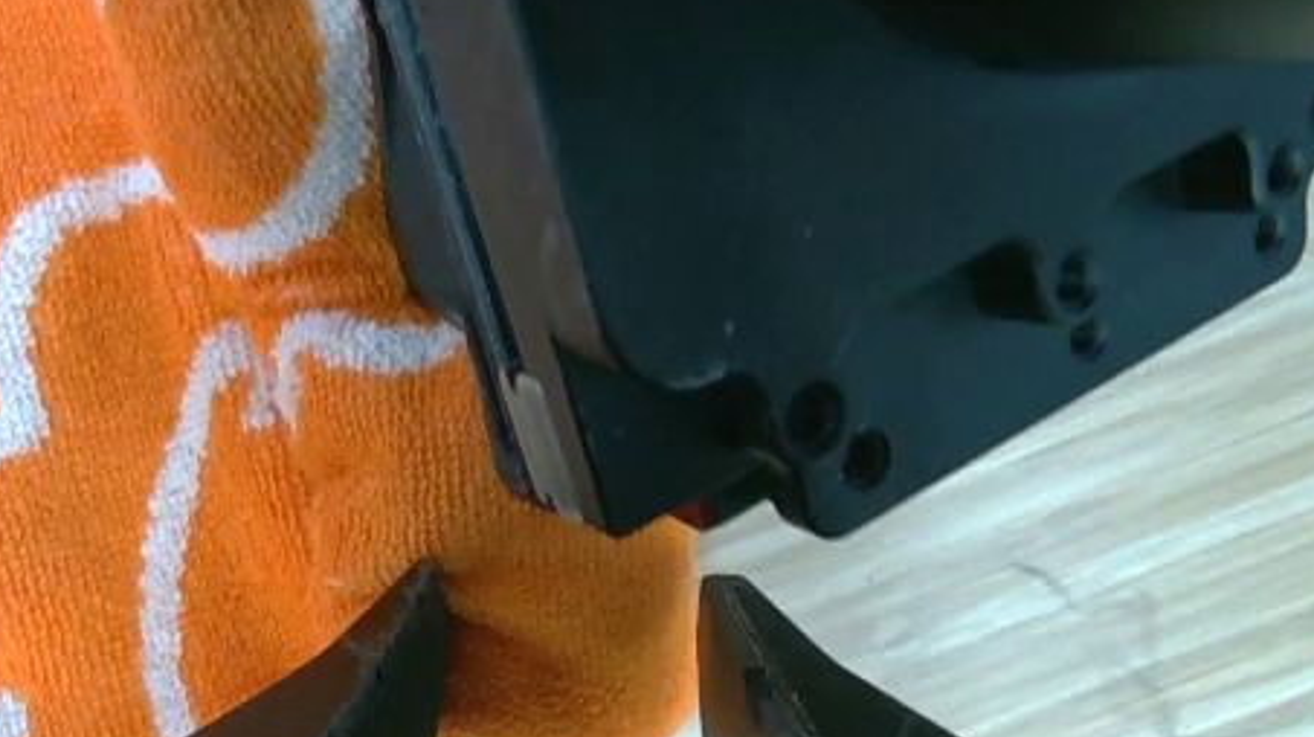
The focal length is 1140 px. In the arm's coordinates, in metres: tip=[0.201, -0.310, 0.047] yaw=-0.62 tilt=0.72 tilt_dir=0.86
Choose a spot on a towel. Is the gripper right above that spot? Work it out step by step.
Towel: at (73, 401)
Spot straight below the gripper: (583, 592)
Offset right in the image ≈ -0.068 m
Offset up in the image ≈ 0.024 m
Image right, in the arm's axes = (cos(yaw), sin(yaw)) = (cos(-0.62), sin(-0.62)) = (0.814, -0.581)
Image up, in the arm's axes = (-sin(yaw), cos(yaw)) = (0.581, 0.814)
Move = offset right × image right + offset up × image up = -0.068 × (0.814, -0.581) + 0.024 × (0.581, 0.814) = (-0.041, 0.059) m
New position = tip + move = (0.201, -0.310) + (-0.041, 0.059) = (0.160, -0.251) m
Length of the move = √((-0.041)² + 0.059²) = 0.072 m
Lined up (within 0.02 m)? 0.072 ≥ 0.02, so no
